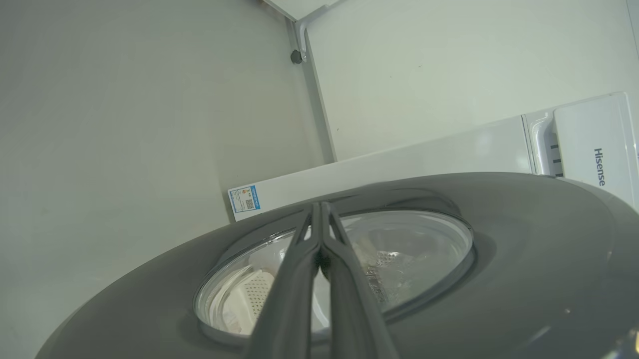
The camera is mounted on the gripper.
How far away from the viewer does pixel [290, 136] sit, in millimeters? 1076 millimeters
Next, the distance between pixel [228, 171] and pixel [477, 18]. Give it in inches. 43.0 inches
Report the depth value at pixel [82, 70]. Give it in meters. 0.475 meters
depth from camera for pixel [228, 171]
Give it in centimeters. 74.8 centimeters
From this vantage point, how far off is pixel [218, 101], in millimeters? 766 millimeters
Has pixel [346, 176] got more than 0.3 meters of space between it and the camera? yes
